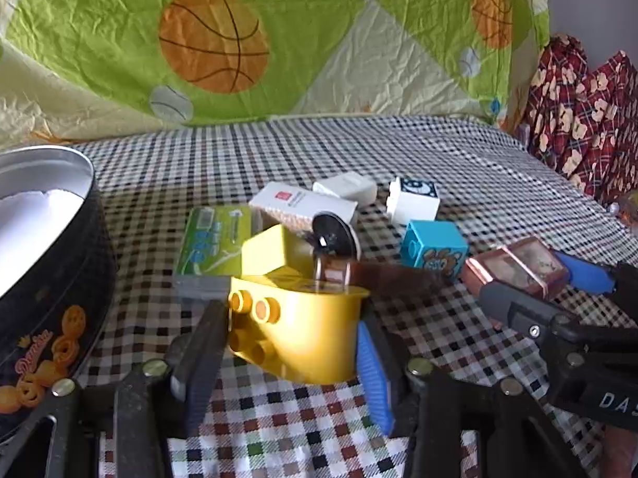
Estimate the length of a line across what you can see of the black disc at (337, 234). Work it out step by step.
Physical size ~ 2.7 cm
Edge pixels: (313, 232), (356, 237)
Size in pixels = sqrt((356 - 313)**2 + (237 - 232)**2) = 43 px
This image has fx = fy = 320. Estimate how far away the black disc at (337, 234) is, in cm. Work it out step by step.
Depth = focal length * physical size / size in pixels = 320 * 2.7 / 43 = 20.1 cm
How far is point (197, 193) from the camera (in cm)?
29.2
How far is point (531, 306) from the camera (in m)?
0.102
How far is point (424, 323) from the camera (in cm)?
17.7
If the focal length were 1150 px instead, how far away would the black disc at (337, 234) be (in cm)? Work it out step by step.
Depth = focal length * physical size / size in pixels = 1150 * 2.7 / 43 = 72.2 cm
